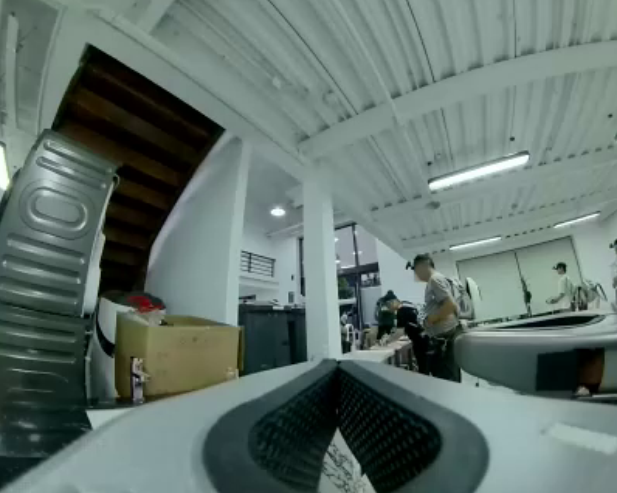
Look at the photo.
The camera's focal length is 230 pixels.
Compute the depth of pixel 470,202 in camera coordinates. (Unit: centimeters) Its depth is about 329.4 centimeters.
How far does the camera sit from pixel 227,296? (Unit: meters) 1.479 meters, roughly.
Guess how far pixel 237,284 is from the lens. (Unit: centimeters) 157.0 centimeters, roughly.
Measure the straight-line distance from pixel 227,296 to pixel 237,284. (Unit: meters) Around 0.123 meters.
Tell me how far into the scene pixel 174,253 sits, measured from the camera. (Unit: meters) It's about 2.198 meters away.
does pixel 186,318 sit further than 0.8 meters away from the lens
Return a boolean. True
